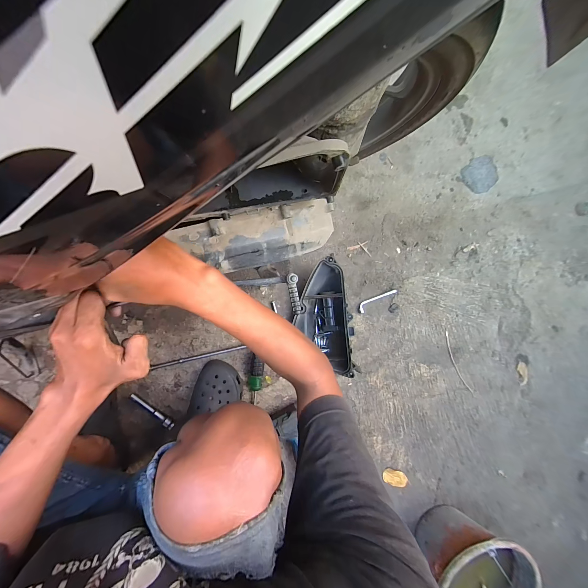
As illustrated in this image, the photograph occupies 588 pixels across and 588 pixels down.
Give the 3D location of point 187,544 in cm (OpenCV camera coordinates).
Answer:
(-8.4, 19.7, 19.6)

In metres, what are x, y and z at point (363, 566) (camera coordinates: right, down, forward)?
(0.058, 0.228, 0.209)

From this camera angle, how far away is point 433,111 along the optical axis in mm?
432

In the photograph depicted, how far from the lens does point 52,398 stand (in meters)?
0.263

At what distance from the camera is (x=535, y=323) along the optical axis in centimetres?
78.2

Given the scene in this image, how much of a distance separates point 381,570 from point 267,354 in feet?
0.731

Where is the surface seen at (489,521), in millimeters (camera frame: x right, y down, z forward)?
(577, 670, 736)

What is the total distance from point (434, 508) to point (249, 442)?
80.8 centimetres

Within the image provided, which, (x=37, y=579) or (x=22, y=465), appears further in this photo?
(x=22, y=465)

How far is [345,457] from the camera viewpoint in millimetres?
285

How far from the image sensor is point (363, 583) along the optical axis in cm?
19.9

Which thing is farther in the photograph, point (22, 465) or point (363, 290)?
point (363, 290)

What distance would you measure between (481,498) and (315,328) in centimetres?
72.0

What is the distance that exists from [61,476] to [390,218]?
34.16 inches

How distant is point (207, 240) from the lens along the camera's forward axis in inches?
13.88

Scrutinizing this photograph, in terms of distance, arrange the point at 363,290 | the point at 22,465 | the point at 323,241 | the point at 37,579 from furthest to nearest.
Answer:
1. the point at 363,290
2. the point at 323,241
3. the point at 22,465
4. the point at 37,579

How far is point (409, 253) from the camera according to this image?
0.740m

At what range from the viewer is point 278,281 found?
1.395 feet

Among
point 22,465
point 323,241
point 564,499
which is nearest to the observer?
point 22,465

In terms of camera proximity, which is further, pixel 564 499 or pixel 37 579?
pixel 564 499

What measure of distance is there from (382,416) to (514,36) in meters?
1.225

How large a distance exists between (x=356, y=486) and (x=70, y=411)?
310 mm

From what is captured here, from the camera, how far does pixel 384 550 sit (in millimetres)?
218
